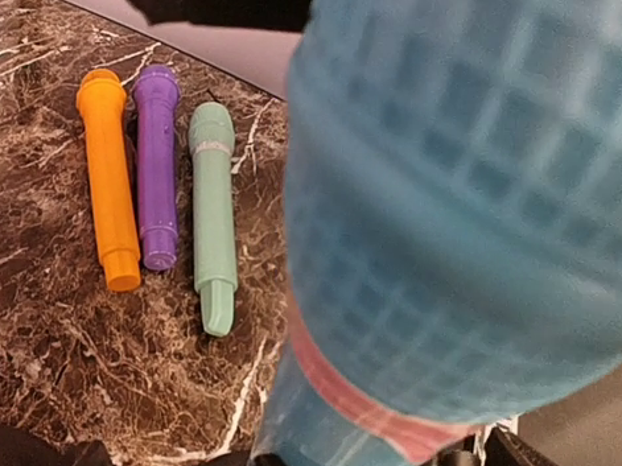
### gripper aperture needed for the green microphone at (211, 128)? Answer in millimeters. Tell me briefly.
For the green microphone at (211, 128), the width is 32mm.

### Guess how far the green microphone at (211, 128) is from the lens. Answer in millimeters. Tell me briefly.
The camera is separated from the green microphone at (211, 128) by 407mm.

### Depth of the purple microphone at (156, 87) from the viewer? Answer in millimeters. Tell me briefly.
The purple microphone at (156, 87) is at a depth of 416mm.

